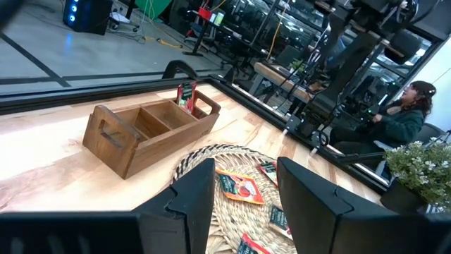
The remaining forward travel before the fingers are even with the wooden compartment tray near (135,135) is 6 inches.
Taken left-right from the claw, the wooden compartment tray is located 5 inches to the left.
